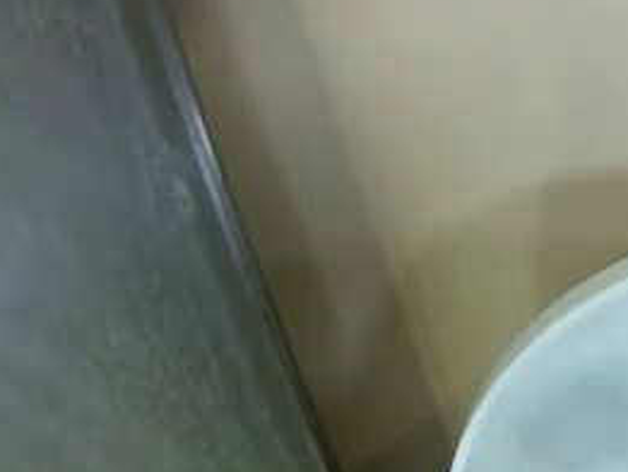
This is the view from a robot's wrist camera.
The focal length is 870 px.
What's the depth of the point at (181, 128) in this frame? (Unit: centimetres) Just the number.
17.6

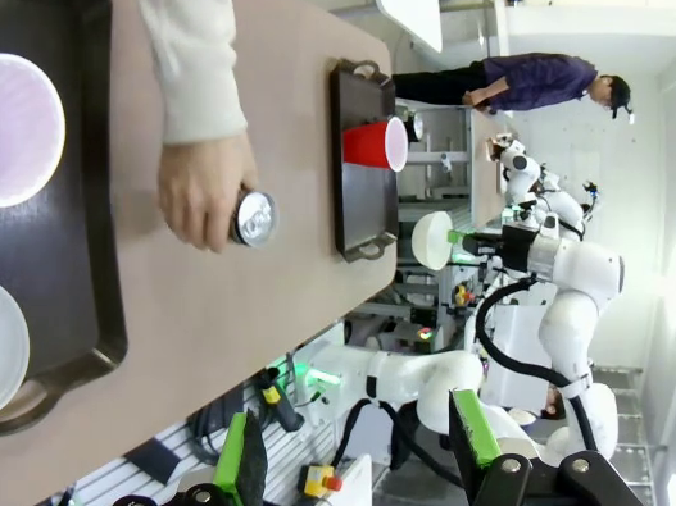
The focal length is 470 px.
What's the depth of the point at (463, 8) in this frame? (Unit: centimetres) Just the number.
456.1

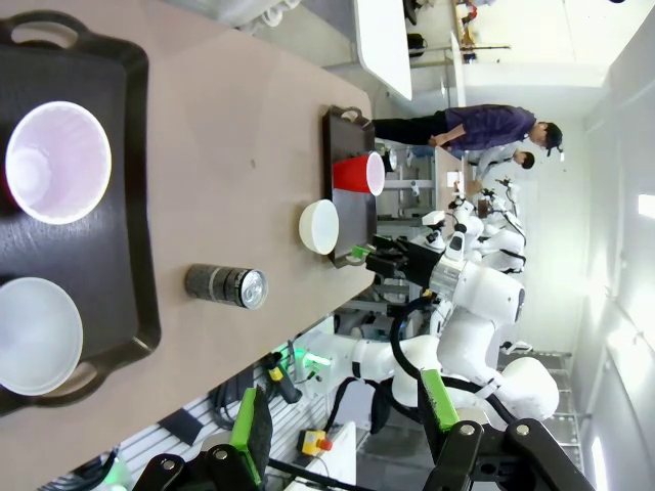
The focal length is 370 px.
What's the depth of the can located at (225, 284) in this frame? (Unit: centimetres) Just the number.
50.8

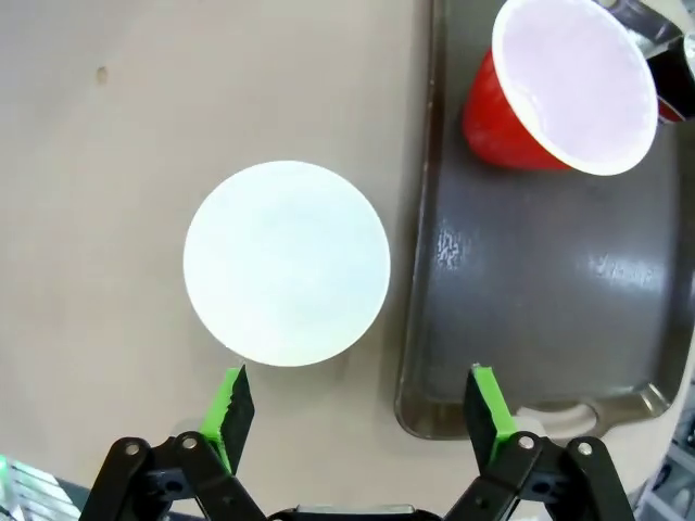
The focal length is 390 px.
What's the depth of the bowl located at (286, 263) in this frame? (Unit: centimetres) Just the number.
22.3

